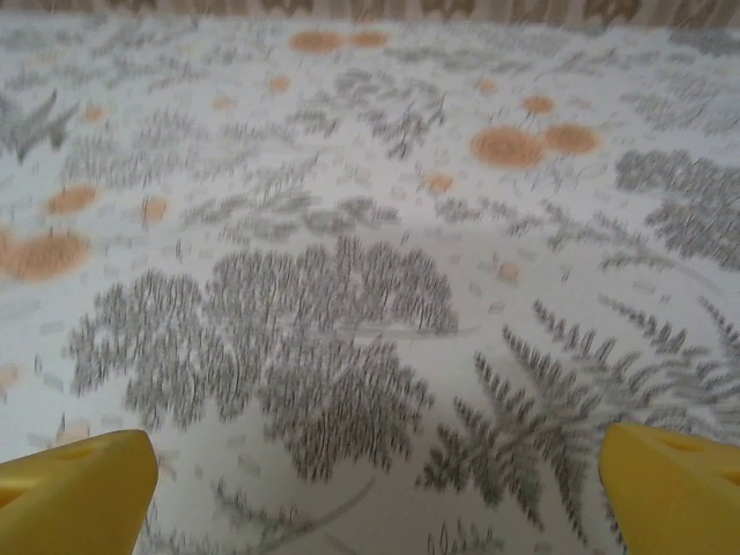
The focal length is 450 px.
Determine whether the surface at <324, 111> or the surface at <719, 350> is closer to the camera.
surface at <719, 350>
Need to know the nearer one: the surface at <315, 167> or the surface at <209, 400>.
surface at <209, 400>
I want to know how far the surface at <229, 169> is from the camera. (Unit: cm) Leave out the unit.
24.7
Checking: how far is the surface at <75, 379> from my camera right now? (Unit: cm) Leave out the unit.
16.8
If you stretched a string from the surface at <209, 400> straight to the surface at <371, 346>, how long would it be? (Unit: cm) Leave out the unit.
6.3
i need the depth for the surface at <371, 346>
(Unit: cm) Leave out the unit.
17.8
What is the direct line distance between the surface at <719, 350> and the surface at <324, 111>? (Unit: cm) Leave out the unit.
23.9
